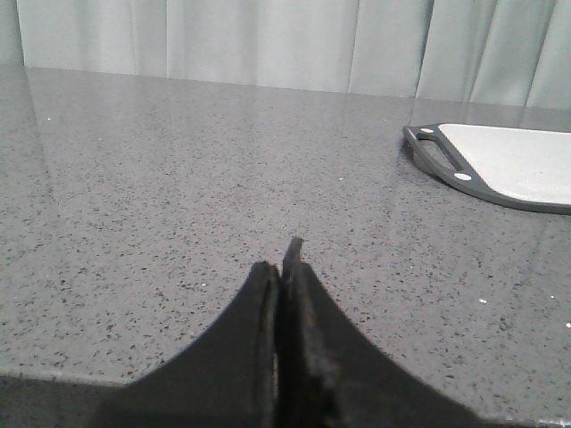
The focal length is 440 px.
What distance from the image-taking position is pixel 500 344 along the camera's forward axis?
0.220 meters

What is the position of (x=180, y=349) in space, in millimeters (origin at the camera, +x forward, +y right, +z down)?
(202, -49, 71)

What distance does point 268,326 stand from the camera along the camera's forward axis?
93mm

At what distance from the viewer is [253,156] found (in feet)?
1.445

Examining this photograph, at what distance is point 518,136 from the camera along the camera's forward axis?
0.543 m

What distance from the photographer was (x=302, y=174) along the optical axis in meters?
0.405

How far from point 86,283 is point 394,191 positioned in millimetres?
254

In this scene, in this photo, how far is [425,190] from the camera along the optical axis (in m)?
0.389

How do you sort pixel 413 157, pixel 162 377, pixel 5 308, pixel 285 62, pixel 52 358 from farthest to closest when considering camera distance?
pixel 285 62 > pixel 413 157 > pixel 5 308 > pixel 52 358 > pixel 162 377

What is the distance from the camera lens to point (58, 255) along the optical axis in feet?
0.865

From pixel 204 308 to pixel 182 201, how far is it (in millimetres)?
129

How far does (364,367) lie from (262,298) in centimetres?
3.4

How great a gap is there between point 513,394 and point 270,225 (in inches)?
6.97

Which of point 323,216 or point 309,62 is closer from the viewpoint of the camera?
point 323,216

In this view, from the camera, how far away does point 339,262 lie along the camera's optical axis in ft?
0.907

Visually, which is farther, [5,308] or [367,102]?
[367,102]

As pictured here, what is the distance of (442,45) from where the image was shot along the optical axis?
71.0 centimetres

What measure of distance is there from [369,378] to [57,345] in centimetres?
18.2

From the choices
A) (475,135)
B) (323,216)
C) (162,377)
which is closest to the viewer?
(162,377)

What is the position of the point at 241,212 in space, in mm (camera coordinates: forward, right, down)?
(328, -34, 14)

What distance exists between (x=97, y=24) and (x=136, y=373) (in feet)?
2.293

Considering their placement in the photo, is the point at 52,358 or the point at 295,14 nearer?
the point at 52,358

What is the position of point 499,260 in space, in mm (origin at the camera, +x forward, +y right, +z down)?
(291, 140, 44)
